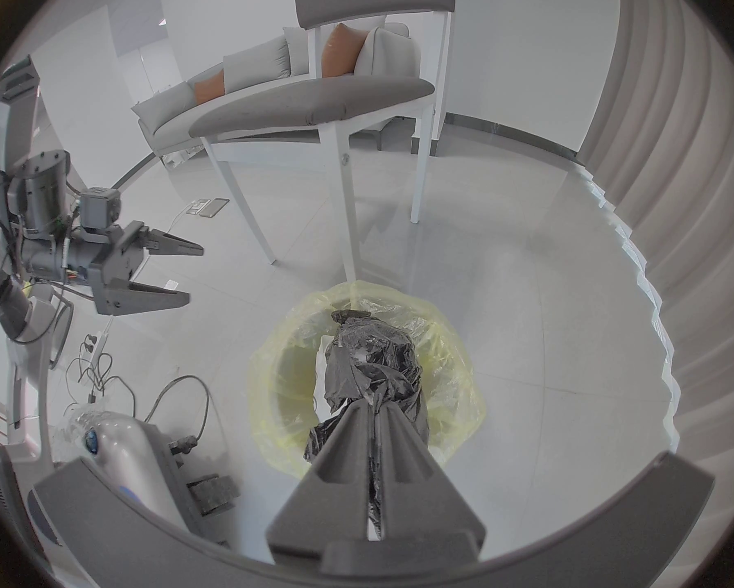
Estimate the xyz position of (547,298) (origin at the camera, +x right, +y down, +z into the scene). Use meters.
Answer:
(0.544, 0.015, 0.521)

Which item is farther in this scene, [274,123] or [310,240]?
[310,240]

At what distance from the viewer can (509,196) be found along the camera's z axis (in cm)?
79.5

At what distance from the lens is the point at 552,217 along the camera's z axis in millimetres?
724

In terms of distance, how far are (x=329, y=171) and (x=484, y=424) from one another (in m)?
0.553

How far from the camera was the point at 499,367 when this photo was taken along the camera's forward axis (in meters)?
0.437

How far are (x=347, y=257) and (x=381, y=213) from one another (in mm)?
434

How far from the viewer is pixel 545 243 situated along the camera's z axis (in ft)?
2.100

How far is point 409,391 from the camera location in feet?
0.347

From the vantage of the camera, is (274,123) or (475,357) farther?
(475,357)

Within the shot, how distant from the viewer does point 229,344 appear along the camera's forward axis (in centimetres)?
51.0

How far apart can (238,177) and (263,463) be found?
1361 mm

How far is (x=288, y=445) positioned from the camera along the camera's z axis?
0.627ft

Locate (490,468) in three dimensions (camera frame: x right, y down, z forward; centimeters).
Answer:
(25.5, 36.4, 32.5)

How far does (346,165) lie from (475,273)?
493mm

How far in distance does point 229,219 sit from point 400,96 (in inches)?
34.17

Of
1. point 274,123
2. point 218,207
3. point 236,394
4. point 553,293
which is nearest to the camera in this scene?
point 274,123

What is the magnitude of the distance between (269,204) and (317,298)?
77.0cm

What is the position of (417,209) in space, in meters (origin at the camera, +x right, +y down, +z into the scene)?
(0.164, -0.276, 0.655)

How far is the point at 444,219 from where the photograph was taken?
0.714 meters

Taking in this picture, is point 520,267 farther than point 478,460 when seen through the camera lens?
Yes

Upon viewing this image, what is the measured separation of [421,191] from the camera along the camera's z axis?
1.966 ft

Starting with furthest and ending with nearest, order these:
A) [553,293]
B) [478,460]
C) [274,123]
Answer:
[553,293] > [478,460] > [274,123]
